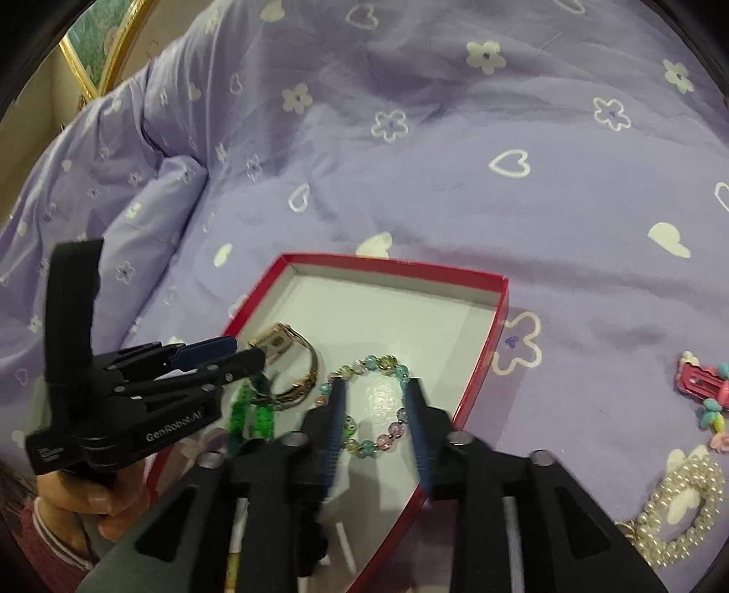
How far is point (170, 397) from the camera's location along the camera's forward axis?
0.108 m

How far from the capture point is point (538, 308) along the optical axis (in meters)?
0.145

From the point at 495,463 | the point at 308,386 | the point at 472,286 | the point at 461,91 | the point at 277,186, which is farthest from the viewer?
the point at 277,186

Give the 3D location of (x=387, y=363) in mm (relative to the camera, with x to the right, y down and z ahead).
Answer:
(11, 31, 170)

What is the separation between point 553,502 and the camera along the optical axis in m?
0.049

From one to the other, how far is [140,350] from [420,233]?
0.243m

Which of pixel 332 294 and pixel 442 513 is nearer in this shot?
pixel 442 513

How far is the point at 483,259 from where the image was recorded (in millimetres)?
177

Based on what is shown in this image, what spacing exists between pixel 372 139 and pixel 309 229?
124mm

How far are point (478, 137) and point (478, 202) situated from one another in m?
0.085

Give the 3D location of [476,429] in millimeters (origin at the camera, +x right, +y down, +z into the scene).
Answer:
(54, 59, 127)

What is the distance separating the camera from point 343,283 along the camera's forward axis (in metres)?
0.234

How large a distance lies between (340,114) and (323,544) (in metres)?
0.401

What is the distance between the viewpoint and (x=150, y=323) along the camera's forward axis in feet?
1.256

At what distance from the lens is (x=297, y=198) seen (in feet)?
1.040

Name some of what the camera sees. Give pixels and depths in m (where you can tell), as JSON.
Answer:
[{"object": "watch", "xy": [292, 365], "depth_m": 0.206}, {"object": "pink hair clip", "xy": [697, 383]}, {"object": "box", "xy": [499, 315], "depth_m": 0.132}, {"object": "pearl bracelet", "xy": [679, 502]}, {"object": "bead bracelet", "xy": [374, 402]}]

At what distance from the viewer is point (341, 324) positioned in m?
0.209

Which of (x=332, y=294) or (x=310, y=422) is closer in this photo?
(x=310, y=422)
